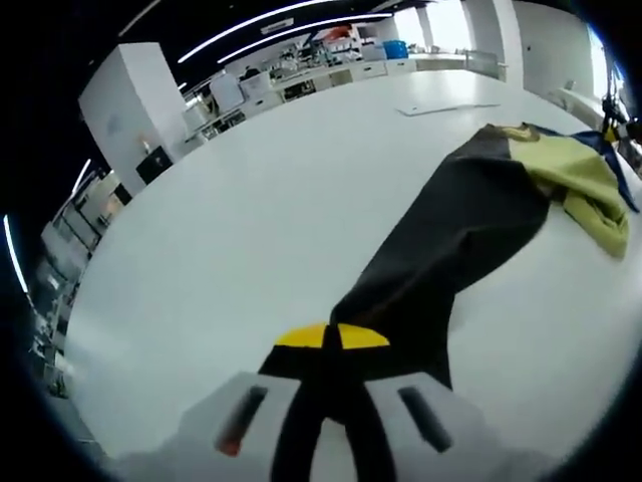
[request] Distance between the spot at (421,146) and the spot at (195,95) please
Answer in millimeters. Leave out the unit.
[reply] 6670
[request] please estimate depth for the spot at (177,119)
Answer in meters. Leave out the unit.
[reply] 1.839
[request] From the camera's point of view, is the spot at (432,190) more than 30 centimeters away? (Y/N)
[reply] N
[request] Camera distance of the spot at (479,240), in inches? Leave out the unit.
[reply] 5.2
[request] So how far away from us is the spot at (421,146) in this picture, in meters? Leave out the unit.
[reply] 0.259
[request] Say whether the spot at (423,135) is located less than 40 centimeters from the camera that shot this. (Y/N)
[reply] Y
